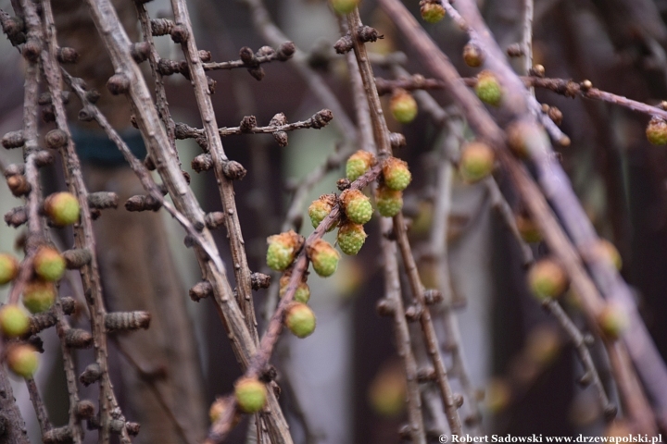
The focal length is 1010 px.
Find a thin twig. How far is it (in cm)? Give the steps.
Pixel: (267, 129)
Opposite edges: (178, 135), (330, 120)
Size in the image = sqrt((330 - 178)^2 + (135 - 120)^2) = 153 px
Actual size: about 2.6 cm
Distance = focal length * actual size / size in the image = 1010 * 2.6 / 153 = 17.2 cm
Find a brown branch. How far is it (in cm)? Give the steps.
Pixel: (399, 223)
Opposite edges: (355, 8), (459, 434)
Size in the image = sqrt((459 - 355)^2 + (434 - 8)^2) = 439 px
Actual size: about 8.3 cm
Distance = focal length * actual size / size in the image = 1010 * 8.3 / 439 = 19.1 cm
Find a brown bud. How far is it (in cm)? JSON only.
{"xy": [127, 320], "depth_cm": 17.0}
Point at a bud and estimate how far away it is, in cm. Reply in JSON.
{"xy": [547, 279], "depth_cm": 15.0}
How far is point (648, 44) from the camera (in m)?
0.280
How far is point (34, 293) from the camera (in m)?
0.159
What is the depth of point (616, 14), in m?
0.290
